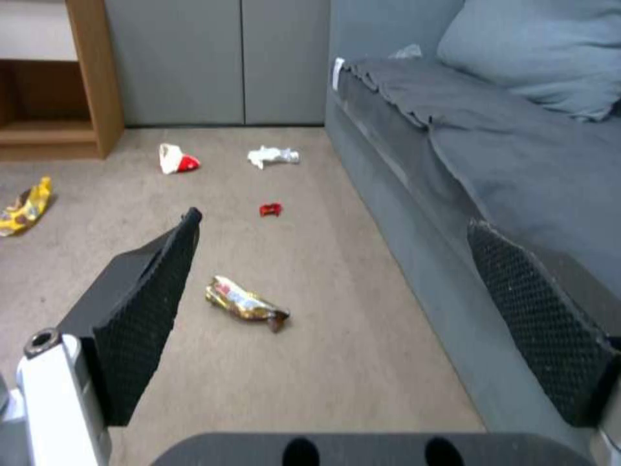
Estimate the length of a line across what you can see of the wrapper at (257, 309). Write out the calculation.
True span ≈ 18.6 cm
Endpoints: (208, 284), (284, 324)
Span in pixels = √((284 − 208)² + (324 − 284)²) = 86 px
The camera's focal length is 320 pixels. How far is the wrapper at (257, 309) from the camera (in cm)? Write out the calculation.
Depth = focal length × true span ÷ span in pixels = 320 × 18.6 ÷ 86 = 69.2 cm
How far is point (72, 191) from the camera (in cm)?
102.2
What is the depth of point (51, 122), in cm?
128.1
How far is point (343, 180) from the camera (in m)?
1.19
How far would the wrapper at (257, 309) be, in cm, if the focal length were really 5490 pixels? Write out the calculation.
Depth = focal length × true span ÷ span in pixels = 5490 × 18.6 ÷ 86 = 1187.4 cm
